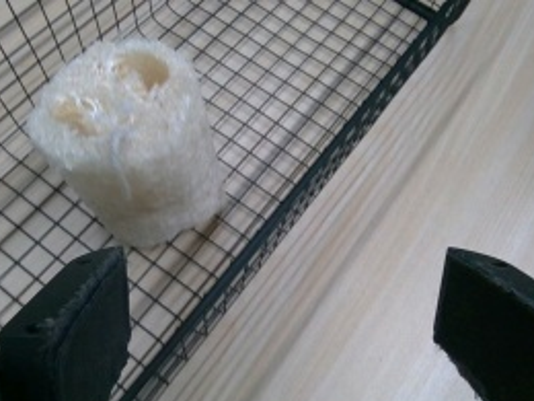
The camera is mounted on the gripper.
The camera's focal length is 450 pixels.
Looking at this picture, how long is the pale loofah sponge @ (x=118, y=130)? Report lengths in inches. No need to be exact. 3
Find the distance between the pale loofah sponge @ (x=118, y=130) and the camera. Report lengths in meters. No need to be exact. 0.14
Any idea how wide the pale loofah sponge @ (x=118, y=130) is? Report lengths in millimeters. 56
